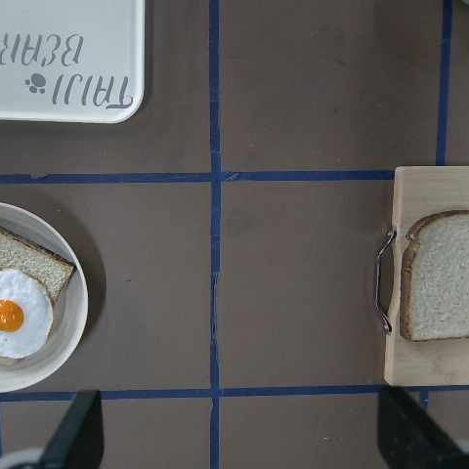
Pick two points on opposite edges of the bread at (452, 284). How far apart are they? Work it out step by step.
Physical span ~ 13.2 cm
Edges: (451, 211), (453, 337)
Span in the image = sqrt((453 - 451)**2 + (337 - 211)**2) = 126 px
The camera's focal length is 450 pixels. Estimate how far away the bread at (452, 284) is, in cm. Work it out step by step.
Depth = focal length * physical span / span in the image = 450 * 13.2 / 126 = 47.1 cm
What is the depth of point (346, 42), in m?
0.46
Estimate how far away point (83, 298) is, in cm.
46.6
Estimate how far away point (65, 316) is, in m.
0.48
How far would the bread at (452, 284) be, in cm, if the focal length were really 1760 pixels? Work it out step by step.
Depth = focal length * physical span / span in the image = 1760 * 13.2 / 126 = 184.4 cm
